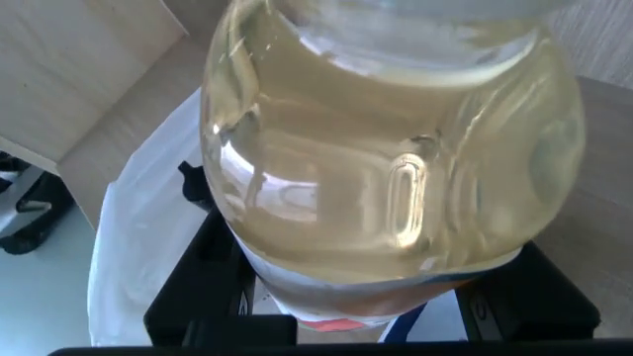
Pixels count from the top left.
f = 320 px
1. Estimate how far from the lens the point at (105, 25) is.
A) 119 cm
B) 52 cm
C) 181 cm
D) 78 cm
B)
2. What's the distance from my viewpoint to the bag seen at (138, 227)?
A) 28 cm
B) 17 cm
A)
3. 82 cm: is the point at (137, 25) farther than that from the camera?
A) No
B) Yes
A)
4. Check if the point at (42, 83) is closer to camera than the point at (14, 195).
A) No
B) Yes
B)
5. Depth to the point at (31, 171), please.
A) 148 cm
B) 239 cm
A)
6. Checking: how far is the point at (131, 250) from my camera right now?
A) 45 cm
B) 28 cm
B)
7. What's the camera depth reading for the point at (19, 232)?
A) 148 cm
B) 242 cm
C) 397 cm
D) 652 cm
A)
